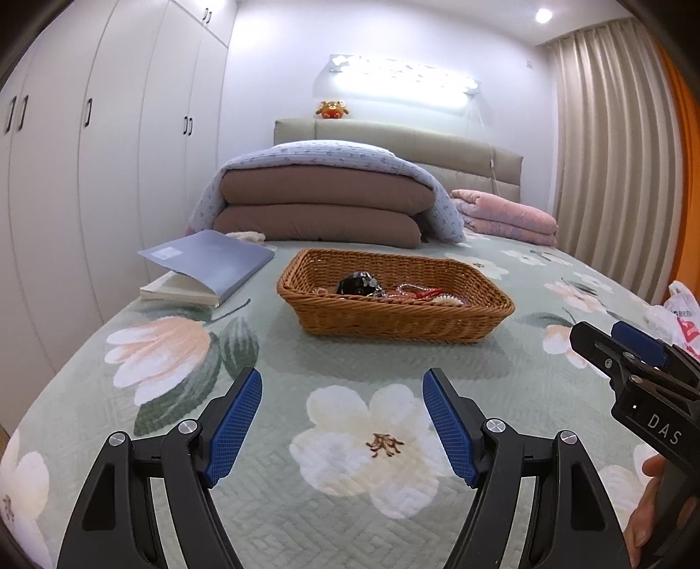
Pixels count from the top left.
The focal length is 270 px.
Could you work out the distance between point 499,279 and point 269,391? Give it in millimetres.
That's roughly 579 millimetres.
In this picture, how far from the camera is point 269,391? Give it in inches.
Around 9.2 inches.
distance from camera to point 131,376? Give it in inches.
The camera is 8.5 inches from point 131,376.
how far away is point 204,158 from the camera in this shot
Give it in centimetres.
Point 204,158 sits about 158.4 centimetres away.
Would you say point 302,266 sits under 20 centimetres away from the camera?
no
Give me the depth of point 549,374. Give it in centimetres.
It's roughly 26.1 centimetres from the lens.
